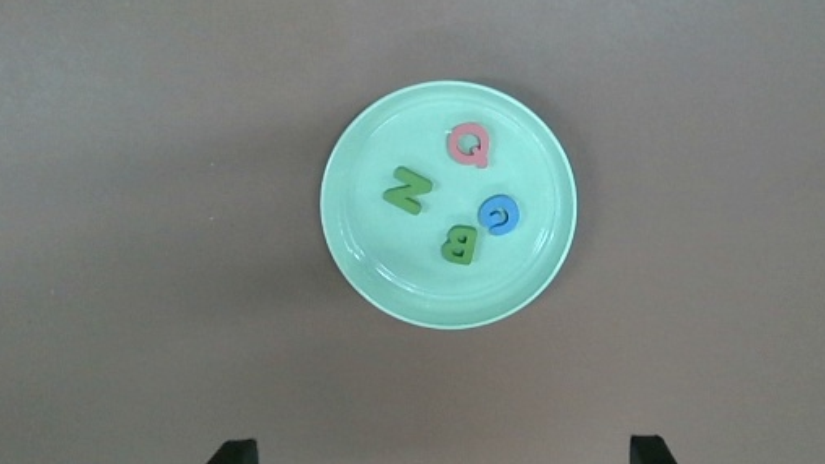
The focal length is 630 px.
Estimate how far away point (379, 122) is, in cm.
48.3
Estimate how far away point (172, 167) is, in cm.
50.0
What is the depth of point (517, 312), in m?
0.535
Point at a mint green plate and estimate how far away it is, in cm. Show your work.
Pixel: (440, 262)
Endpoints: (320, 205), (575, 205)
Apparent size = 575 - 320 = 255 px
Physical size ≈ 19.7 cm
Distance = focal length × physical size / apparent size = 630 × 19.7 / 255 = 48.7 cm
